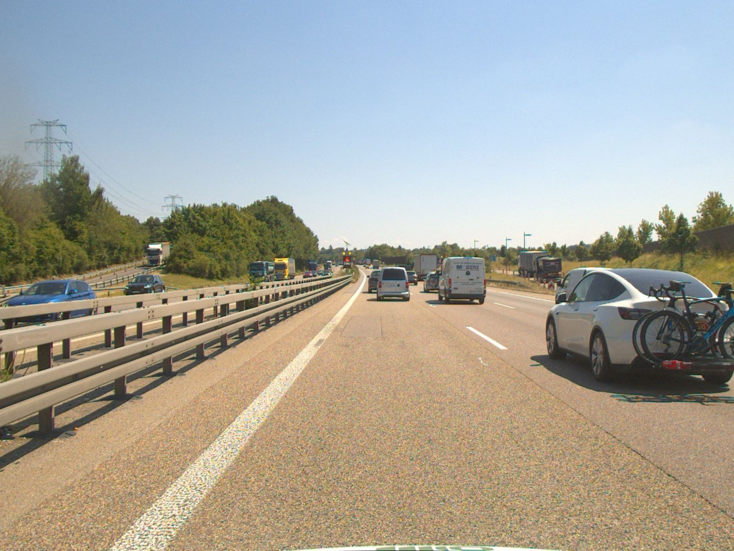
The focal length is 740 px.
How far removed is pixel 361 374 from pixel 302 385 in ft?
4.11

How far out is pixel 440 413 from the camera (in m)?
8.19

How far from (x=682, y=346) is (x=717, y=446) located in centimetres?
267

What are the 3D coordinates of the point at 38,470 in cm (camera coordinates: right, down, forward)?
(-258, 146, 594)

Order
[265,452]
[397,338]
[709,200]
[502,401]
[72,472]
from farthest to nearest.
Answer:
1. [709,200]
2. [397,338]
3. [502,401]
4. [265,452]
5. [72,472]

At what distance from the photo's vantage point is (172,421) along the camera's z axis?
7767mm

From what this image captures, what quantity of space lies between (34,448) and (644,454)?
208 inches

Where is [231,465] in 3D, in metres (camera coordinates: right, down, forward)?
(-1.07, 1.44, 5.96)

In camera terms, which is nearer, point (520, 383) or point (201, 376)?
point (520, 383)

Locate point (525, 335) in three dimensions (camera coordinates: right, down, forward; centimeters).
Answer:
(404, 145, 1870)

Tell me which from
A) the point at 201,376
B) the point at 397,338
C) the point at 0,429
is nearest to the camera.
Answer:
the point at 0,429

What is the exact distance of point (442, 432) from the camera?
280 inches

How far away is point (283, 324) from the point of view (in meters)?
22.0

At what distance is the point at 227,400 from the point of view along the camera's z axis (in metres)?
8.99

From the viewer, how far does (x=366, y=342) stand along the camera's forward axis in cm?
1668

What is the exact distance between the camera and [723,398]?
9.09 m

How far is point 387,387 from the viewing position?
10.0 metres

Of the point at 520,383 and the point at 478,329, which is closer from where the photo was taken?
the point at 520,383

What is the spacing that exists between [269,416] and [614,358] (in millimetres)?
4936

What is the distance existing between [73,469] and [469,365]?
775cm

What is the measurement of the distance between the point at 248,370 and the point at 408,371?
249cm

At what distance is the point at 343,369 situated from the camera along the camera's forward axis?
1186 cm
